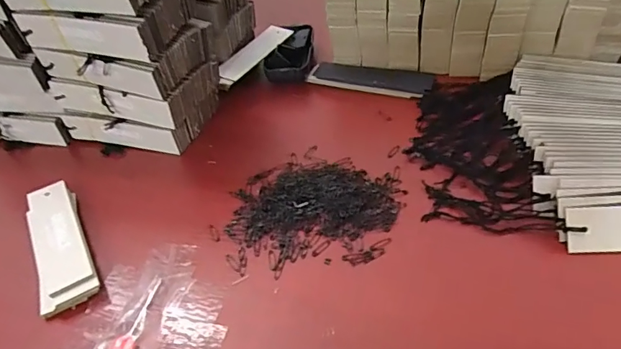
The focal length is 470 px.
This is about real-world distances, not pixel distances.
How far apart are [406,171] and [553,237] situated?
0.417ft

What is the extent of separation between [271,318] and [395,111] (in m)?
0.261

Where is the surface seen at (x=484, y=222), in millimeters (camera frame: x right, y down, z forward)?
(135, 37, 370)

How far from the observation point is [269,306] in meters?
0.331

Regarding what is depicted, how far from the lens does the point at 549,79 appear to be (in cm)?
45.5

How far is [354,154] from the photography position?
0.445m

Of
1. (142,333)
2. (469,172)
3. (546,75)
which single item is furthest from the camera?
(546,75)

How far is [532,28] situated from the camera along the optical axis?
0.470 metres

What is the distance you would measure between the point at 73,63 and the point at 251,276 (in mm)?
253

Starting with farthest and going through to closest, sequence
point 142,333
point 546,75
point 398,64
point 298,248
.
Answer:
point 398,64 > point 546,75 > point 298,248 > point 142,333

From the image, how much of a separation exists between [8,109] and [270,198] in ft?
0.975

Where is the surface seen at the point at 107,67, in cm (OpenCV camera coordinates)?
(-17.3, -9.1, 40.4)

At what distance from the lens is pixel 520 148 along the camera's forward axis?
409mm

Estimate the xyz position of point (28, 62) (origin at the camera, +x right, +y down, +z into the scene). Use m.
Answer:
(-0.261, -0.104, 0.440)

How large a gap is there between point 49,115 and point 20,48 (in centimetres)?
7.7

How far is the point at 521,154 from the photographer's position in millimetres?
409

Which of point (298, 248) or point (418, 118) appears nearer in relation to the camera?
point (298, 248)

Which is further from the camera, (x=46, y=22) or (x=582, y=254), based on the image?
(x=46, y=22)

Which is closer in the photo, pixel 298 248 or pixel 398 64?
pixel 298 248

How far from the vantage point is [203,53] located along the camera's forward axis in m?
0.453

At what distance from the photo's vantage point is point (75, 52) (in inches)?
16.41

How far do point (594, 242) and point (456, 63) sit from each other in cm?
24.9

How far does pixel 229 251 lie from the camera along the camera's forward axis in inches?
14.70
